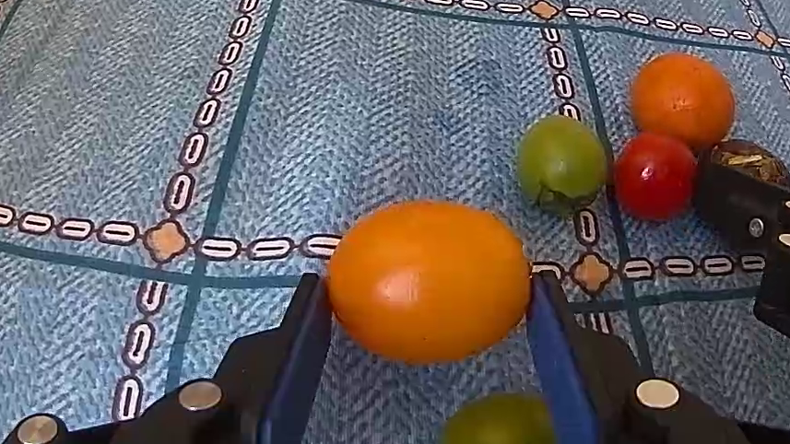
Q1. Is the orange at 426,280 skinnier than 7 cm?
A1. yes

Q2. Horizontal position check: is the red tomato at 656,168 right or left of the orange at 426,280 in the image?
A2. right

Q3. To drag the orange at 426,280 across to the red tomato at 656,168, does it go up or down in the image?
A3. up

